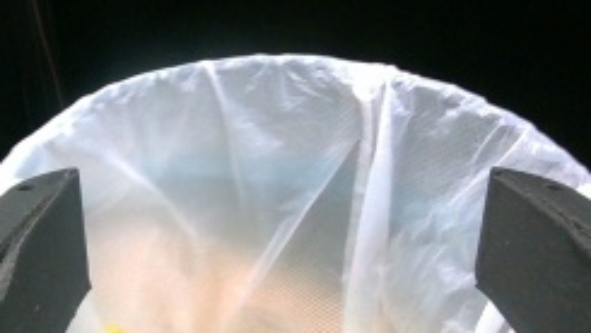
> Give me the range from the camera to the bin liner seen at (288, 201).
33.7 cm.
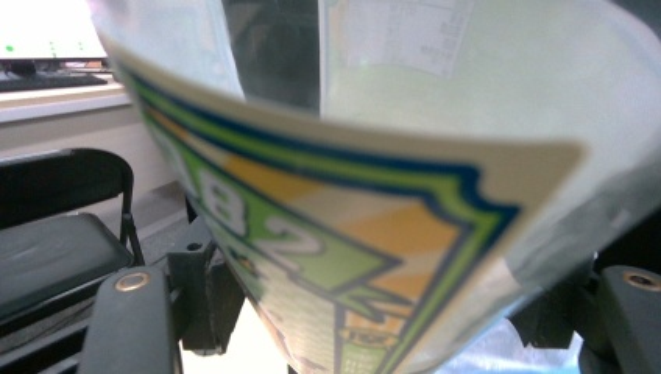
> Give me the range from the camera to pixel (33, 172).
66.6 cm.
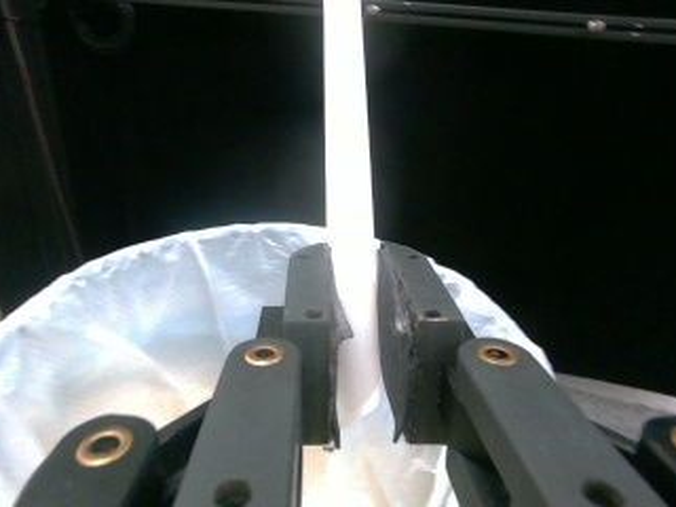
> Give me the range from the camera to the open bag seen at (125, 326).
25.0 cm.
